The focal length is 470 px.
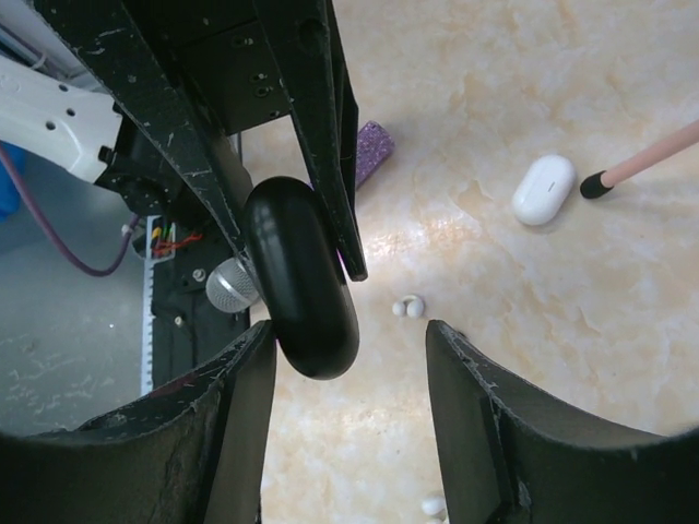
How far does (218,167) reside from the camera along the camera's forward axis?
0.15 m

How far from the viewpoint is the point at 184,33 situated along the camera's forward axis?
0.485 feet

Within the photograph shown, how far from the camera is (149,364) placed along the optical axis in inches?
20.02

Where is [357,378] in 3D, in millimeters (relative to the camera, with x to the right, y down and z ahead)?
(8, 106, 429)

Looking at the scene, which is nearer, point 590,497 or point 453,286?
point 590,497

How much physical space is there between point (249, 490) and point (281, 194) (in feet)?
0.27

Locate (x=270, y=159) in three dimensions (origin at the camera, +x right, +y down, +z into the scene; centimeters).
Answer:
(-9.0, -11.7, 54.4)

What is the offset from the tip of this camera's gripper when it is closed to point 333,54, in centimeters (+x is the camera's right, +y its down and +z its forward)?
(-0.7, -9.2, 1.2)

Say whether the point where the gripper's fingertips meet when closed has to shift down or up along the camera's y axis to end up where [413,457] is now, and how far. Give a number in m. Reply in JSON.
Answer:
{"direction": "down", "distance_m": 0.142}

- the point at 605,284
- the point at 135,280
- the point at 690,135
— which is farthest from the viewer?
the point at 135,280

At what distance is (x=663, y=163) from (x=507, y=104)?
0.15m

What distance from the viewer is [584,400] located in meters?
0.36

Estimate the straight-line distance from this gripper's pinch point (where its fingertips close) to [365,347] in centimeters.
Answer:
29.2

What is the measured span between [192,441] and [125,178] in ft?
1.30

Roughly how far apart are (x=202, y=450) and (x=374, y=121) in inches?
16.87

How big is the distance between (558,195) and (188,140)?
1.116ft

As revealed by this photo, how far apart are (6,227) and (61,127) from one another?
1.235 ft

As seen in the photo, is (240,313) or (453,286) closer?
(453,286)

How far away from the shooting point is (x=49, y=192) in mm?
655

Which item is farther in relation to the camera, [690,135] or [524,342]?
[524,342]

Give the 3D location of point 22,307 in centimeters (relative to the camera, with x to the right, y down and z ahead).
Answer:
(-41.1, 5.7, 60.2)

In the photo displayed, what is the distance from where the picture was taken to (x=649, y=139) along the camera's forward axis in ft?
1.32

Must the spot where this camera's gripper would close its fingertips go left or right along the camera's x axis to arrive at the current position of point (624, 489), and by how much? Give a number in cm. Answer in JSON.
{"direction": "right", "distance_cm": 2.6}

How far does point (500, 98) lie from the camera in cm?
46.5

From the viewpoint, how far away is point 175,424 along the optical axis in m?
0.07

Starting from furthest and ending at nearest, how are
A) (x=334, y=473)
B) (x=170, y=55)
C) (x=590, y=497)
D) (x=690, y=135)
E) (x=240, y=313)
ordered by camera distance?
1. (x=240, y=313)
2. (x=334, y=473)
3. (x=690, y=135)
4. (x=170, y=55)
5. (x=590, y=497)

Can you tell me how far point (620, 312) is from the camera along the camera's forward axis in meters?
0.37
